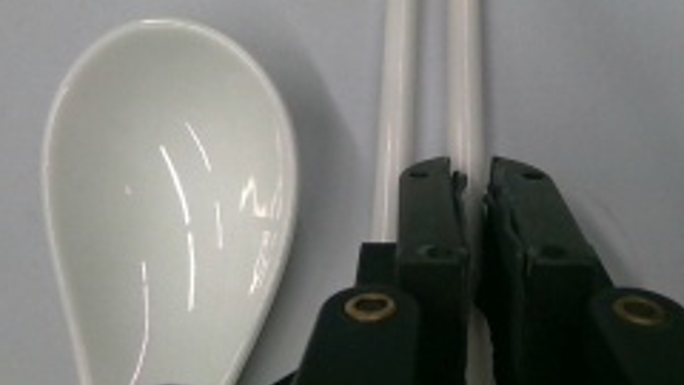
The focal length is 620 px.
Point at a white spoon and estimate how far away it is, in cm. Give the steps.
Position in the image: (169, 161)
Edges: (49, 237), (295, 188)
Size in the image = √((295 − 49)² + (237 − 188)²) = 251 px
Actual size ≈ 4.7 cm
Depth = focal length × actual size ÷ size in the image = 620 × 4.7 ÷ 251 = 11.6 cm
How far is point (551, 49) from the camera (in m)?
0.120
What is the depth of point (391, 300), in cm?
6.7
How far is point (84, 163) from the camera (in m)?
0.116
